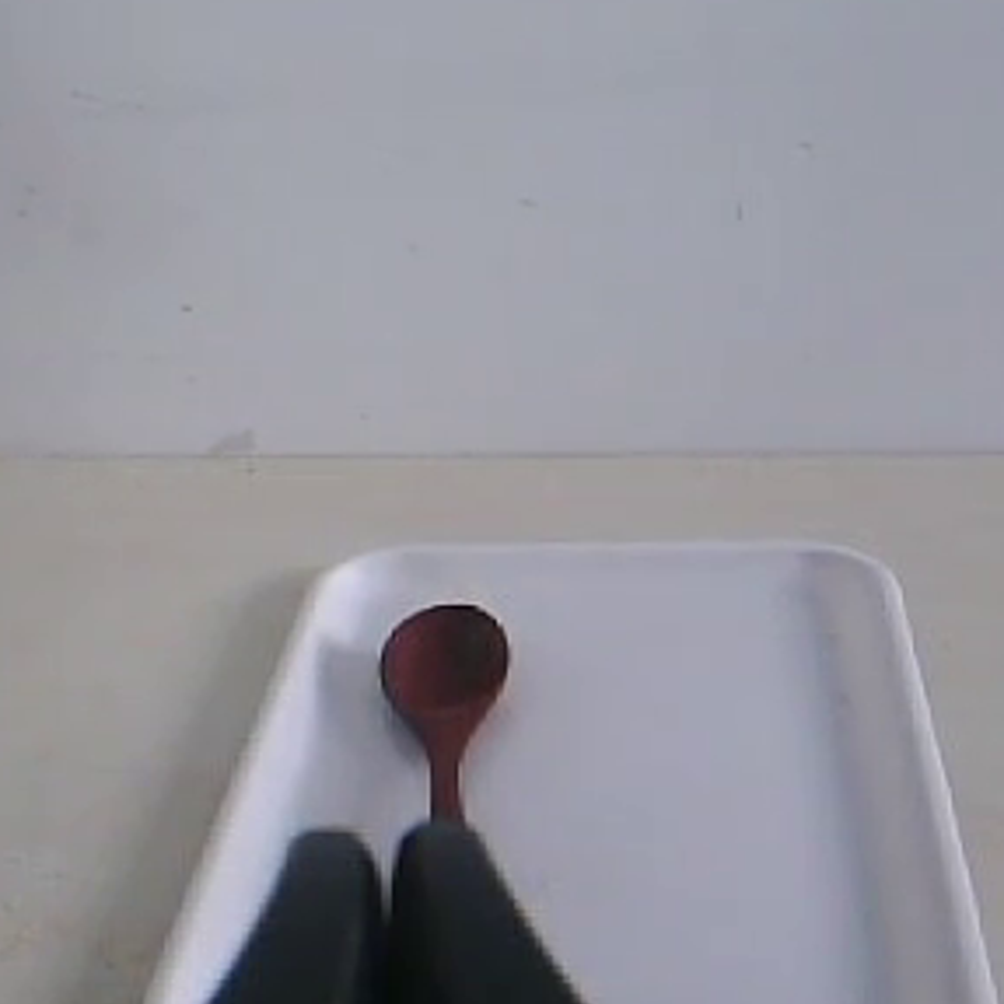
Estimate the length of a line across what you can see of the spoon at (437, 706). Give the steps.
Real size ≈ 3.2 cm
Opposite edges: (381, 690), (482, 720)
Size in the image = √((482 − 381)² + (720 − 690)²) = 105 px
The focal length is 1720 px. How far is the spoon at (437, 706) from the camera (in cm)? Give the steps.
Distance = focal length × real size ÷ size in the image = 1720 × 3.2 ÷ 105 = 52.4 cm
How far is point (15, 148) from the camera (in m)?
0.674
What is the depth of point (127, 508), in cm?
69.3
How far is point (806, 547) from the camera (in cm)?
59.5
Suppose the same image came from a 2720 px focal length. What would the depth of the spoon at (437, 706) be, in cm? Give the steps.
Distance = focal length × real size ÷ size in the image = 2720 × 3.2 ÷ 105 = 82.9 cm
